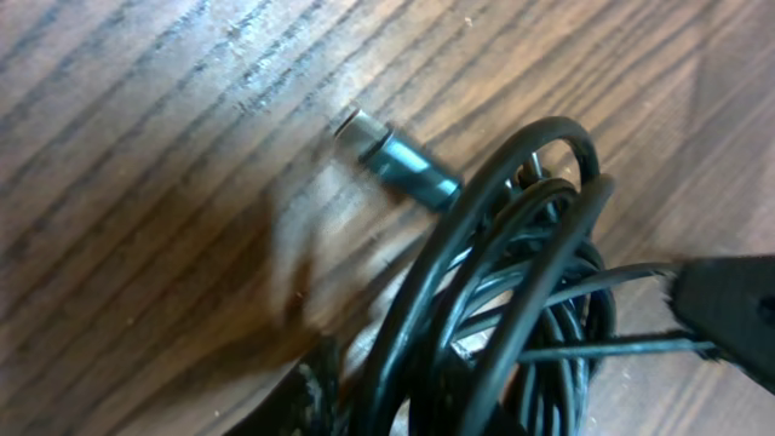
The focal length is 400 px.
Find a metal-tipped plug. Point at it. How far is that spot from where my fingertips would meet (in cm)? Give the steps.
Where the fingertips would meet: pixel (384, 358), depth ≈ 9.5 cm
Metal-tipped plug: pixel (407, 168), depth ≈ 10.2 cm
Ahead = object depth - fingertip depth = 10.2 - 9.5 = 0.7 cm
Right of the fingertips ≈ 0.6 cm
Down from the fingertips ≈ -4.7 cm
Straight-line distance = √(ahead² + right² + down²) = √(0.7² + 0.6² + (-4.7)²) = 4.8 cm
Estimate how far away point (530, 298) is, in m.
0.070
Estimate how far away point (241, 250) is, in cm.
9.1
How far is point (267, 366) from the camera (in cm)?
9.8
